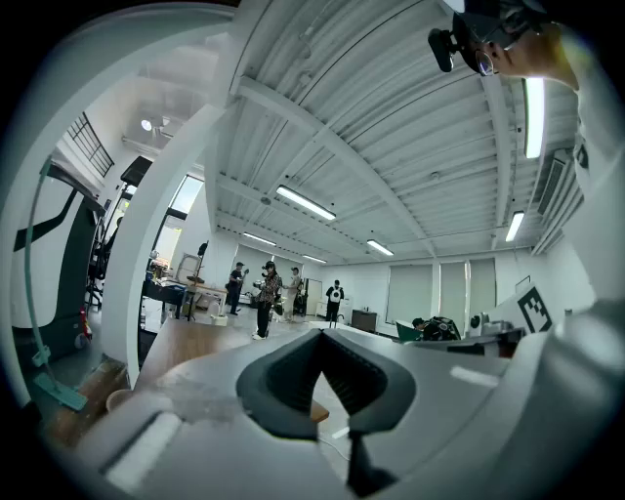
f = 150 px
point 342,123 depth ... 4 ft
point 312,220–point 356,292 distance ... 10 ft
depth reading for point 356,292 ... 17 ft
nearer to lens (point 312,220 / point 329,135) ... point 329,135
